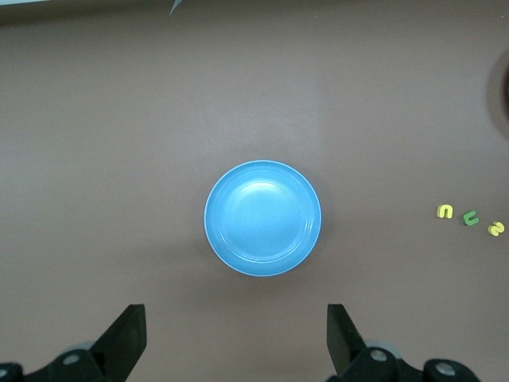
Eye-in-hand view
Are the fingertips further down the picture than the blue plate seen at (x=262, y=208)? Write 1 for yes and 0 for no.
1
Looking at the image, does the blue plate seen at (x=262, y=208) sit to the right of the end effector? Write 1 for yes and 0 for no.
1
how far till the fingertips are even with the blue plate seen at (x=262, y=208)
37.6 cm
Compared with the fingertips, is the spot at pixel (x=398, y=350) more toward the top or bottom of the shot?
bottom
